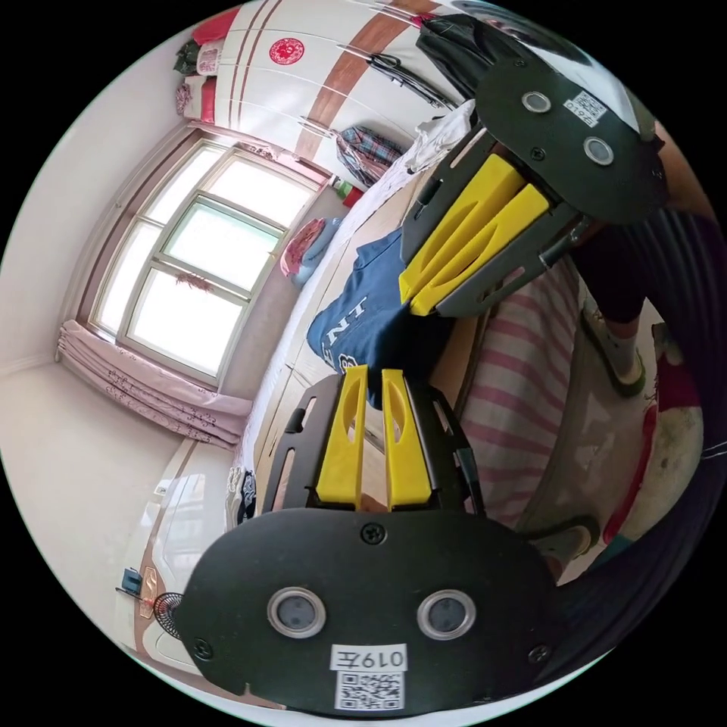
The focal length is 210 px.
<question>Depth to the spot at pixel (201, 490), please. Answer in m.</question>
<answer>Somewhere near 1.390 m.</answer>
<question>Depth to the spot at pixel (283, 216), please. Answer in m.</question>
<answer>Somewhere near 2.487 m.</answer>
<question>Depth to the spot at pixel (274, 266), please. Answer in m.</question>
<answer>Somewhere near 2.430 m.</answer>
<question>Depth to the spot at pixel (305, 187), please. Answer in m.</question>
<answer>Somewhere near 2.510 m.</answer>
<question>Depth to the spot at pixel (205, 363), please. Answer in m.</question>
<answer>Somewhere near 2.332 m.</answer>
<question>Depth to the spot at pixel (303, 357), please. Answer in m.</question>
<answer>Somewhere near 0.857 m.</answer>
